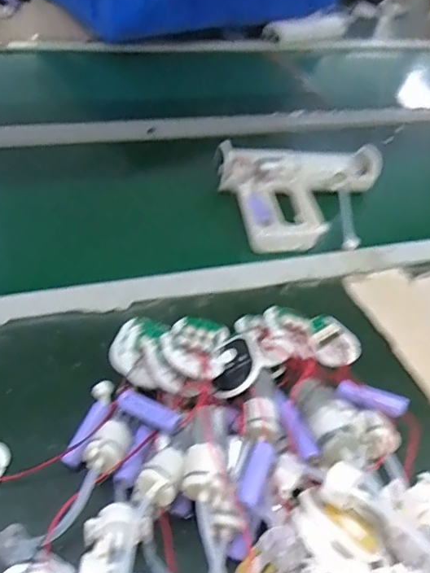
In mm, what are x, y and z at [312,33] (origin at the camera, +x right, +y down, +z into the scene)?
(211, -554, 1239)

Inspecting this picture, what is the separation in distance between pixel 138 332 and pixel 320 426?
0.172 metres

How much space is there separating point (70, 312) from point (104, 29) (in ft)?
2.669

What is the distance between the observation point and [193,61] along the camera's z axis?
3.800ft

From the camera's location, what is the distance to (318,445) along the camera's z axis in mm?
366

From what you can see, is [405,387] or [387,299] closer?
[405,387]

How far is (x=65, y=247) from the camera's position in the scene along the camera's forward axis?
887 millimetres

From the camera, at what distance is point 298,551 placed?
305 mm

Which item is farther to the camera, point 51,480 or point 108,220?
point 108,220

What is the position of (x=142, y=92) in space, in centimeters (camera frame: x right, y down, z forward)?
(-15.5, -40.4, 113.6)

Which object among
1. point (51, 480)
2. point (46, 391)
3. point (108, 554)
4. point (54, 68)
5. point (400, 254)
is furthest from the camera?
point (54, 68)

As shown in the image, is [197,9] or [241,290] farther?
[197,9]

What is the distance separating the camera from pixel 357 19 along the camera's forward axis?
1485 mm

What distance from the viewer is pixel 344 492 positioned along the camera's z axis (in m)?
0.323

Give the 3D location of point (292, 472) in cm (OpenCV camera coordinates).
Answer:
(5.3, 12.8, 35.9)

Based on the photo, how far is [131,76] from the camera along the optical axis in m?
1.117

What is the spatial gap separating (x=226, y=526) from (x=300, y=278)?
0.307 metres

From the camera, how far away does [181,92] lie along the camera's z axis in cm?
117.2

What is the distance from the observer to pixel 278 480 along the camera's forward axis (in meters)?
0.358

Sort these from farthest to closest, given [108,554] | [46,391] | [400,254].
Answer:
1. [400,254]
2. [46,391]
3. [108,554]

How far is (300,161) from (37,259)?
0.449m

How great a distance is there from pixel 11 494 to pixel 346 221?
1.766ft

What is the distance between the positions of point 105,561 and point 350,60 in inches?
61.32
